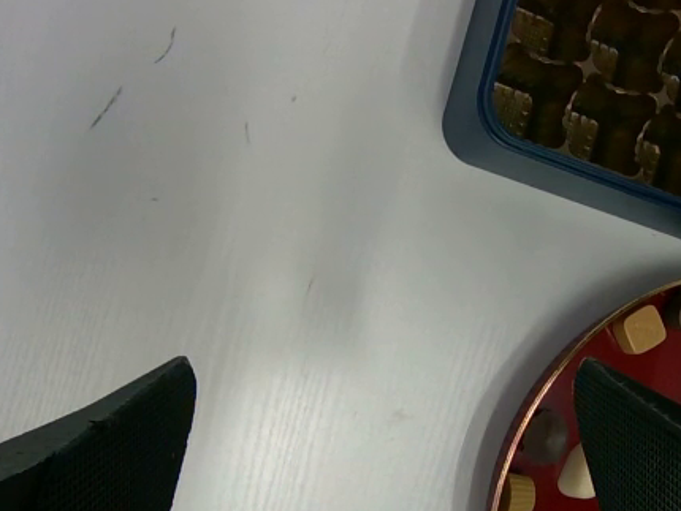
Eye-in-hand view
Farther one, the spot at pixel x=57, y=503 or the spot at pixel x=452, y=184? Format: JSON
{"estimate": "spot at pixel x=452, y=184"}
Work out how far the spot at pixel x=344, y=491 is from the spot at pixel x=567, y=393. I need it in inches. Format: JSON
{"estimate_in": 5.3}
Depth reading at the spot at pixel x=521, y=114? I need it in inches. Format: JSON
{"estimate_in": 13.0}
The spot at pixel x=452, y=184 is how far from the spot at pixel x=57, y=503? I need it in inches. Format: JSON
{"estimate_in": 10.8}
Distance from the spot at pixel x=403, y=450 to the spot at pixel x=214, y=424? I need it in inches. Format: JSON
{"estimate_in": 3.9}
